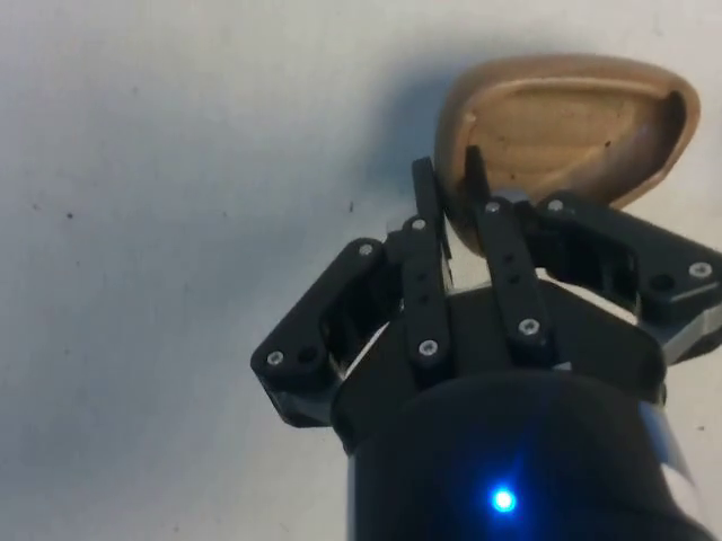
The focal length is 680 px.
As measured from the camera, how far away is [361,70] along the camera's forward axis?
26.5 centimetres

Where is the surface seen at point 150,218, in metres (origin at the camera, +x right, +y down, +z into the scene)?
(-0.089, -0.027, 0.290)

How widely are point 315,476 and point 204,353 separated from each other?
10.6 centimetres

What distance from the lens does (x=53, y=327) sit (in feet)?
1.030

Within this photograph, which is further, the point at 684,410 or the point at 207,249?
the point at 684,410

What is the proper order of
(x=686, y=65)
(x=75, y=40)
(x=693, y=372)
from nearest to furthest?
(x=75, y=40) < (x=686, y=65) < (x=693, y=372)

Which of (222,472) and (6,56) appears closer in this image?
(6,56)

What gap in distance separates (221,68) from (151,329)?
0.128m

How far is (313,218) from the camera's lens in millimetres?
298

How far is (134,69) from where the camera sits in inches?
10.09

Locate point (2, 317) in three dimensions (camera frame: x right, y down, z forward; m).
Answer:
(-0.160, 0.015, 0.308)

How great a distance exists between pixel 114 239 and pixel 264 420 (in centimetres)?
12.5

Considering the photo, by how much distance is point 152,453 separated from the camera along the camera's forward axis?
363 millimetres

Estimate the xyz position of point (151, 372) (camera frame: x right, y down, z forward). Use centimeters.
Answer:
(-10.3, 4.3, 33.4)

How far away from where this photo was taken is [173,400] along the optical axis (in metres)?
0.345

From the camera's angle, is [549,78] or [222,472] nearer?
[549,78]

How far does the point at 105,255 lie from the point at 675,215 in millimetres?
255

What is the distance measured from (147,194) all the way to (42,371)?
10.9 centimetres

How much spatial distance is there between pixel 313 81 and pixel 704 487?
0.352 meters

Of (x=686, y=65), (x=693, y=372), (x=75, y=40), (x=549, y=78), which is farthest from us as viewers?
(x=693, y=372)

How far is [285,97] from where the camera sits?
268 millimetres

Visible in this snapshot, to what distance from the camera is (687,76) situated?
28.1 centimetres

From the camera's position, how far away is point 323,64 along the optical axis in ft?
0.862
